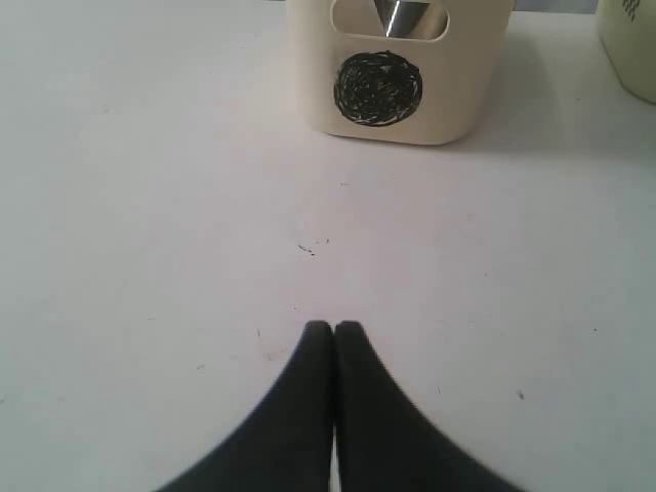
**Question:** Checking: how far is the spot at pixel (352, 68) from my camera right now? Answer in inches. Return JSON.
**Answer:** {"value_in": 14.7}

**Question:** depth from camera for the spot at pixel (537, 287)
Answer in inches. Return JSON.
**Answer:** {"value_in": 12.3}

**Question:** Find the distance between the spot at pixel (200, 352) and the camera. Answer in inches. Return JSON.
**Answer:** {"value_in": 10.7}

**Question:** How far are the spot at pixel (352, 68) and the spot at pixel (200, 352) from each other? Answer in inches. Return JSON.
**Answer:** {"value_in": 8.9}

